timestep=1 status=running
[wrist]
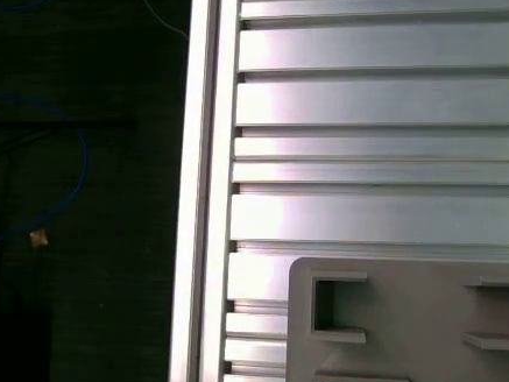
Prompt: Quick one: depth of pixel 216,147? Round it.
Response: Judging by eye, pixel 216,147 is 0.31 m from the camera.

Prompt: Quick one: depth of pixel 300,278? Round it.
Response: Pixel 300,278 sits 0.29 m from the camera.

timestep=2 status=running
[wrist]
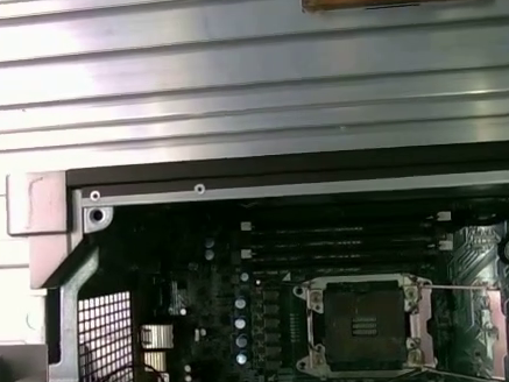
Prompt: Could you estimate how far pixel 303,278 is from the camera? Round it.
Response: The distance from the camera to pixel 303,278 is 0.32 m.

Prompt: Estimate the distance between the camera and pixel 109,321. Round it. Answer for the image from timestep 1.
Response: The depth at pixel 109,321 is 1.21 m.

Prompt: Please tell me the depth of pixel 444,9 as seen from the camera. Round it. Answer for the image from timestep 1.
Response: In camera coordinates, pixel 444,9 has a depth of 0.31 m.

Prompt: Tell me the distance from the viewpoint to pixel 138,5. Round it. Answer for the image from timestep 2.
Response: Pixel 138,5 has a depth from the camera of 0.39 m.

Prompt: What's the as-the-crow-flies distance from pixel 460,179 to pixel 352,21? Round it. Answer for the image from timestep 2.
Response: Pixel 460,179 and pixel 352,21 sit about 0.21 m from each other.

